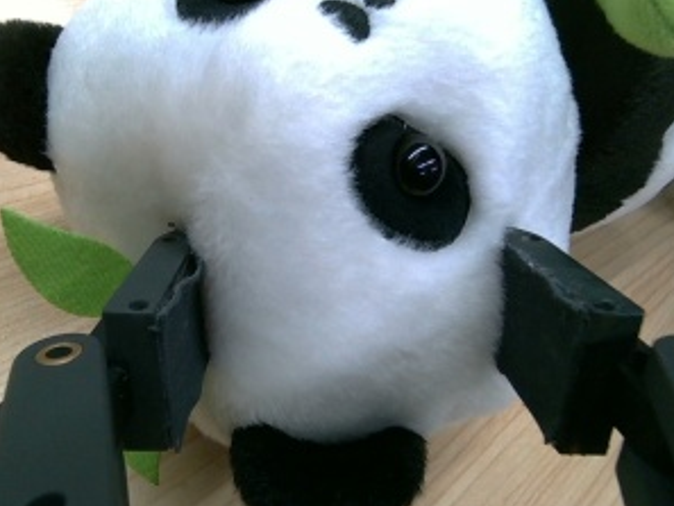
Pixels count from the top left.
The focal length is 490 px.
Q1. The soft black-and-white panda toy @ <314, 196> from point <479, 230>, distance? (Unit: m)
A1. ~0.028 metres

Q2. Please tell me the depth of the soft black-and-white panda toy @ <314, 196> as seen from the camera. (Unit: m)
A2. ~0.084 metres

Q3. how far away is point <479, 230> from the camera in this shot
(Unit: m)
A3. ~0.082 metres

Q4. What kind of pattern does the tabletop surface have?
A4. Light wood grain

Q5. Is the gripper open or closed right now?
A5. The gripper is open, with its two fingers spread wide apart.

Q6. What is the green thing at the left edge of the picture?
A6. It is a green leaf-shaped piece of fabric.

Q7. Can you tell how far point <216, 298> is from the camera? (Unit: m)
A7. ~0.085 metres

